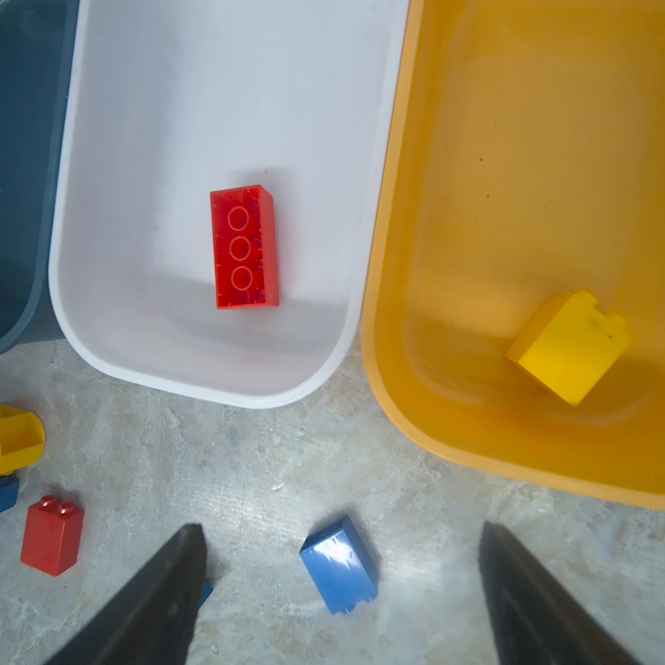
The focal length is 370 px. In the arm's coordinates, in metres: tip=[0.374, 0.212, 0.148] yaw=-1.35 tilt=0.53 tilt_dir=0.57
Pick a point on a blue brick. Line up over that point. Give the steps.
Blue brick: pixel (334, 555)
Where the gripper would land: (383, 428)
Gap right in the picture ≈ -0.027 m
Gap up in the picture ≈ -0.067 m
Picture right, in the arm's axes = (cos(yaw), sin(yaw)) = (cos(-1.35), sin(-1.35)) = (0.219, -0.976)
Picture up, in the arm's axes = (-sin(yaw), cos(yaw)) = (0.976, 0.219)
Move = gap right · picture right + gap up · picture up = -0.027 · (0.219, -0.976) + (-0.067) · (0.976, 0.219) = (-0.071, 0.012) m
Target = tip + move = (0.374, 0.212) + (-0.071, 0.012) = (0.303, 0.224) m
Length of the move = √((-0.071)² + 0.012²) = 0.072 m
Already lined up (within 0.02 m)? 0.072 ≥ 0.02, so no
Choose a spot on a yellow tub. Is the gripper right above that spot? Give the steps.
Yellow tub: pixel (634, 151)
Where the gripper would land: (383, 428)
Gap right in the picture ≈ 0.131 m
Gap up in the picture ≈ 0.141 m
Picture right, in the arm's axes = (cos(yaw), sin(yaw)) = (cos(-1.35), sin(-1.35)) = (0.219, -0.976)
Picture up, in the arm's axes = (-sin(yaw), cos(yaw)) = (0.976, 0.219)
Move = gap right · picture right + gap up · picture up = 0.131 · (0.219, -0.976) + 0.141 · (0.976, 0.219) = (0.166, -0.097) m
Target = tip + move = (0.374, 0.212) + (0.166, -0.097) = (0.540, 0.115) m
Length of the move = √(0.166² + (-0.097)²) = 0.192 m
Lined up (within 0.02 m)? 0.192 ≥ 0.02, so no
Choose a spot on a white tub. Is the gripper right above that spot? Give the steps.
White tub: pixel (224, 93)
Where the gripper would land: (383, 428)
Gap right in the picture ≈ -0.099 m
Gap up in the picture ≈ 0.197 m
Picture right, in the arm's axes = (cos(yaw), sin(yaw)) = (cos(-1.35), sin(-1.35)) = (0.219, -0.976)
Picture up, in the arm's axes = (-sin(yaw), cos(yaw)) = (0.976, 0.219)
Move = gap right · picture right + gap up · picture up = -0.099 · (0.219, -0.976) + 0.197 · (0.976, 0.219) = (0.171, 0.140) m
Target = tip + move = (0.374, 0.212) + (0.171, 0.140) = (0.545, 0.352) m
Length of the move = √(0.171² + 0.140²) = 0.221 m
Lined up (within 0.02 m)? 0.221 ≥ 0.02, so no
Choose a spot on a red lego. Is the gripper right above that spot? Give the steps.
Red lego: pixel (243, 209)
Where the gripper would land: (383, 428)
Gap right in the picture ≈ -0.077 m
Gap up in the picture ≈ 0.119 m
Picture right, in the arm's axes = (cos(yaw), sin(yaw)) = (cos(-1.35), sin(-1.35)) = (0.219, -0.976)
Picture up, in the arm's axes = (-sin(yaw), cos(yaw)) = (0.976, 0.219)
Move = gap right · picture right + gap up · picture up = -0.077 · (0.219, -0.976) + 0.119 · (0.976, 0.219) = (0.099, 0.101) m
Target = tip + move = (0.374, 0.212) + (0.099, 0.101) = (0.473, 0.313) m
Length of the move = √(0.099² + 0.101²) = 0.141 m
Lined up (within 0.02 m)? 0.141 ≥ 0.02, so no
